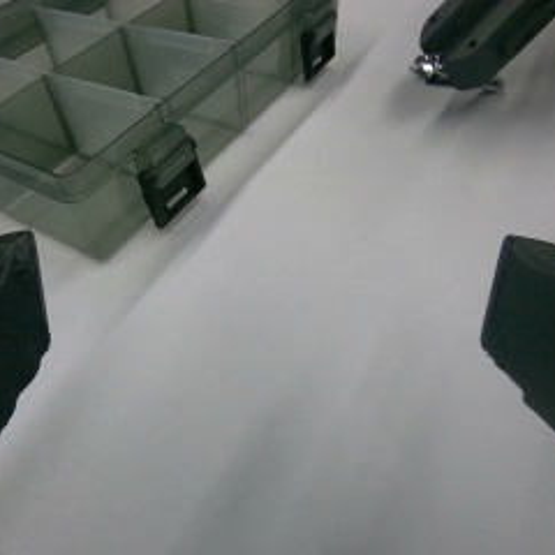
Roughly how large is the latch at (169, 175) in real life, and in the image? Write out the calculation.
True span ≈ 3.0 cm
Edges: (160, 136), (179, 212)
Span in pixels = sqrt((179 - 160)^2 + (212 - 136)^2) = 78 px
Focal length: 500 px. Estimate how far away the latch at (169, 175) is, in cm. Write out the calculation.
Depth = focal length * true span / span in pixels = 500 * 3.0 / 78 = 19.2 cm
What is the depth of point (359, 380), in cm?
14.5
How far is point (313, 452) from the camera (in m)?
0.133
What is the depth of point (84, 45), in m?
0.257
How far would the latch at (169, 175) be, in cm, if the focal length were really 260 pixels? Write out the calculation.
Depth = focal length * true span / span in pixels = 260 * 3.0 / 78 = 10.0 cm
